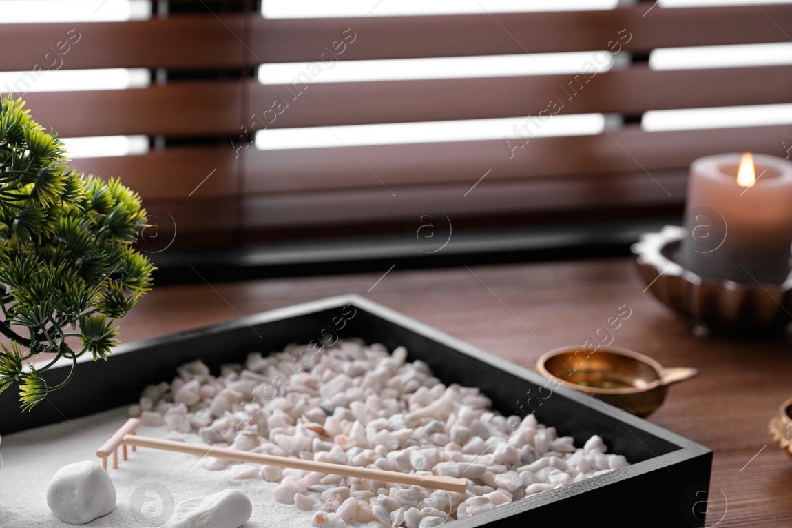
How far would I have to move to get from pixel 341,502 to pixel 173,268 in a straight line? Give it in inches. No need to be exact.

I get 11 in.

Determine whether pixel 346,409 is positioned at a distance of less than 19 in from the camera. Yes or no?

no

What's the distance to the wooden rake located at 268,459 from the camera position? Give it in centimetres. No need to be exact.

It's roughly 58 cm from the lens.

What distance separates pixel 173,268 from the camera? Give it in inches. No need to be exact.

Close to 32 in.

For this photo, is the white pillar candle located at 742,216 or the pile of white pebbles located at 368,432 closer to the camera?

The pile of white pebbles.

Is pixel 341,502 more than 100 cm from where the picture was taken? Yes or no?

no

